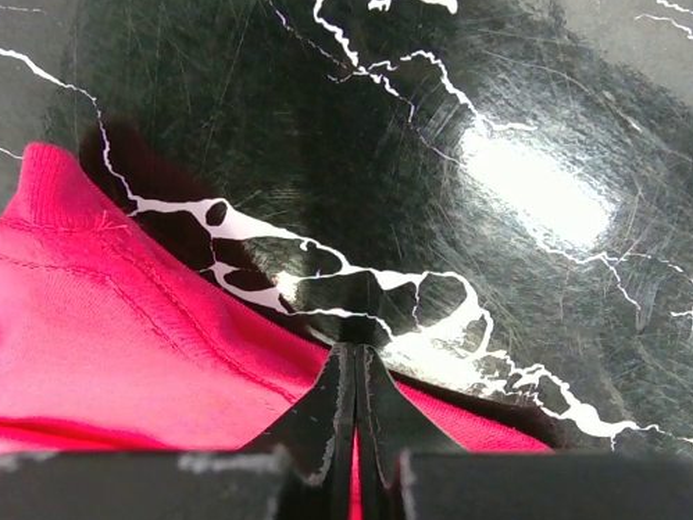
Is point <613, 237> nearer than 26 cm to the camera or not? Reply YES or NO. YES
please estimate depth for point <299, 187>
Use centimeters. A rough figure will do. 13
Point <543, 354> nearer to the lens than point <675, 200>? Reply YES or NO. NO
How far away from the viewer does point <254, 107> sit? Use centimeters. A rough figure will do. 13
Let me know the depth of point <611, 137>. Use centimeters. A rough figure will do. 12
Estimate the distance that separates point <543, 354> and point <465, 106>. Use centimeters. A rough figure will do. 7
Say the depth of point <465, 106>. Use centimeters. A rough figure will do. 12
